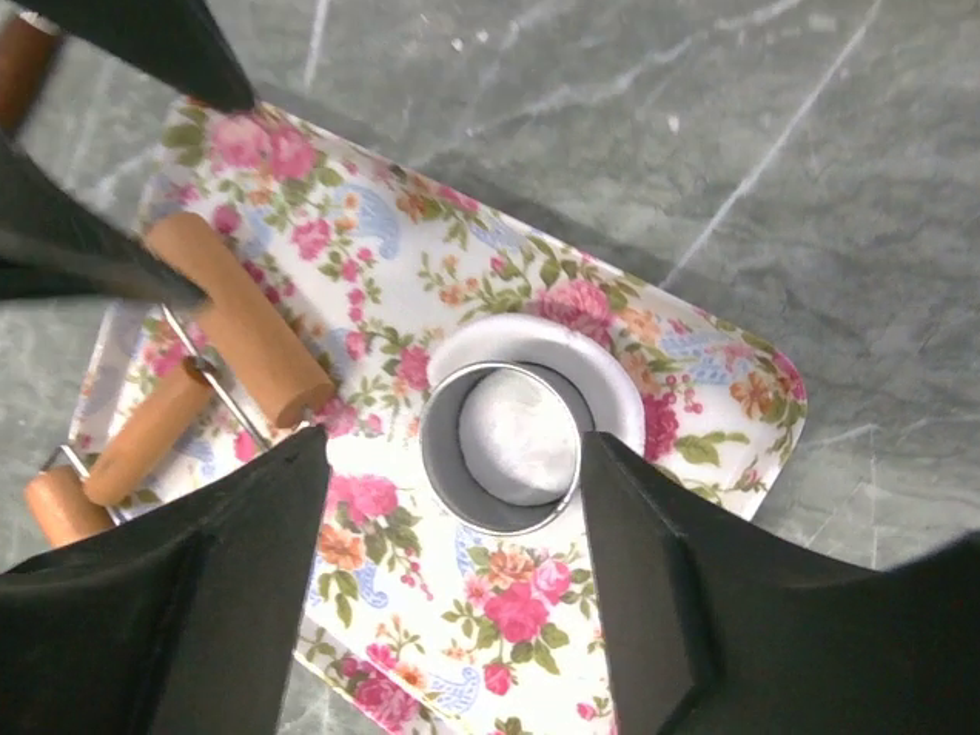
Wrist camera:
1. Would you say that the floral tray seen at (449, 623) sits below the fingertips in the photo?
Yes.
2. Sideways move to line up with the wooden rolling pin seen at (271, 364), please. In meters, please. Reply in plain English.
Relative to the jaws, the side-to-side position of the wooden rolling pin seen at (271, 364) is 0.081 meters to the left.
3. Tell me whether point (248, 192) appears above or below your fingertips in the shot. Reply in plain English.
In the shot, point (248, 192) is above the fingertips.
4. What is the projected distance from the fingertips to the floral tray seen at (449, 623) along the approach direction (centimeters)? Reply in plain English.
Moving straight along its axis, the tool tip reaches the level of the floral tray seen at (449, 623) after 1.5 centimeters.
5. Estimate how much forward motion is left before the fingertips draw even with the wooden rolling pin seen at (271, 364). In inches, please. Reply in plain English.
In the gripper's forward direction, the gap from the tips to the wooden rolling pin seen at (271, 364) measures 3.7 inches.
